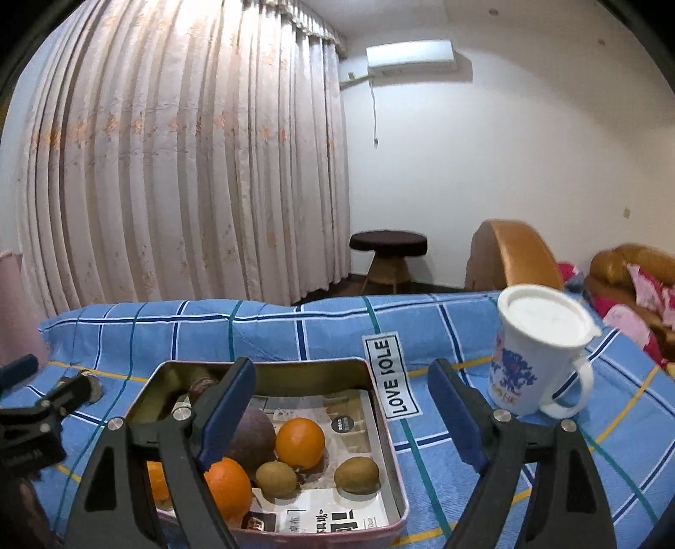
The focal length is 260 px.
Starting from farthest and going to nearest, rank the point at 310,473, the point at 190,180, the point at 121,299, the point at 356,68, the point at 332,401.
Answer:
the point at 356,68, the point at 190,180, the point at 121,299, the point at 332,401, the point at 310,473

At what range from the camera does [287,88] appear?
138.9cm

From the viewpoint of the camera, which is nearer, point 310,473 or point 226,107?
point 310,473

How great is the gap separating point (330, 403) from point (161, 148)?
126.2 centimetres

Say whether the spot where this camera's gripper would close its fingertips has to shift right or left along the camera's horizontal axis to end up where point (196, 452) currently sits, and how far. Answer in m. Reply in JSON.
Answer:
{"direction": "left", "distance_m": 0.042}

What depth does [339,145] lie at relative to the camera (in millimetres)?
2089

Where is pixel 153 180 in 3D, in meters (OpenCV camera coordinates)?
(-0.851, -0.502, 0.874)

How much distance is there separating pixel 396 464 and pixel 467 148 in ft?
7.87

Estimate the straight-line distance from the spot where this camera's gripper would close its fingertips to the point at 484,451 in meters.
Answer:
0.08

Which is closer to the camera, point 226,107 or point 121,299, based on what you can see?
point 121,299

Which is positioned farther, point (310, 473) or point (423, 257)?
point (423, 257)

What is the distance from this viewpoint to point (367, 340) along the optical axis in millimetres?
254

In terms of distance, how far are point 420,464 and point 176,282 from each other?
125.6cm

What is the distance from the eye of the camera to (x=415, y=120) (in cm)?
189.0

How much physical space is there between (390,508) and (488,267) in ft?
4.36

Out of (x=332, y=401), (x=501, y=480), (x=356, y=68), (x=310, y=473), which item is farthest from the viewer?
(x=356, y=68)

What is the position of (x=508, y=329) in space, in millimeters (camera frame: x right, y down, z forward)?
(132, 30, 172)

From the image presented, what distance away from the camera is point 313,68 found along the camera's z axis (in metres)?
1.56

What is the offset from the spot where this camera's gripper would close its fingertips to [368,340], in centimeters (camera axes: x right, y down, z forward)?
(2.7, 1.3, 12.5)

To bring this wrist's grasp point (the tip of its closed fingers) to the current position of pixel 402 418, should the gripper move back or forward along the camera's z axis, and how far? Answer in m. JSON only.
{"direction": "forward", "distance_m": 0.074}

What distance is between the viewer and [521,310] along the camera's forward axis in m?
0.18

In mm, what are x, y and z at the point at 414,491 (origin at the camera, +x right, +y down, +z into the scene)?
(52, 139, 135)

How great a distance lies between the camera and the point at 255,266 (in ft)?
4.75

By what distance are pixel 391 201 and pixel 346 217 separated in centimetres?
44.5

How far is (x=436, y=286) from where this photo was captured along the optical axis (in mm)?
2325

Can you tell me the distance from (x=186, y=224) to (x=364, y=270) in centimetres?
180.6

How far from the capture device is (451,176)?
196.3 cm
